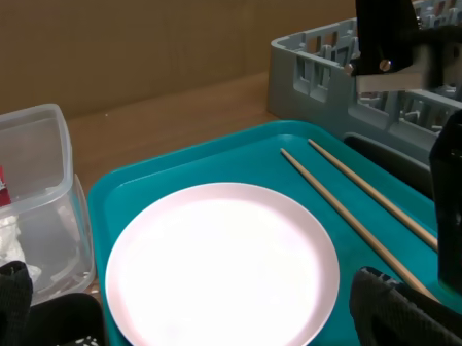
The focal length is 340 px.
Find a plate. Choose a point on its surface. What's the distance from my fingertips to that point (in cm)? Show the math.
Where the fingertips would meet: at (189, 280), depth ~ 9.5 cm
Plate: at (222, 259), depth ~ 29.3 cm
Ahead = object depth - fingertip depth = 29.3 - 9.5 = 19.8 cm
Right of the fingertips ~ 2.7 cm
Down from the fingertips ~ 5.2 cm
Distance = sqrt(ahead**2 + right**2 + down**2) = sqrt(19.8**2 + 2.7**2 + 5.2**2) = 20.6 cm
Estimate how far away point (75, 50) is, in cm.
54.0
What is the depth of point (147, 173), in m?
0.413
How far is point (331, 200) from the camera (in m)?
0.332
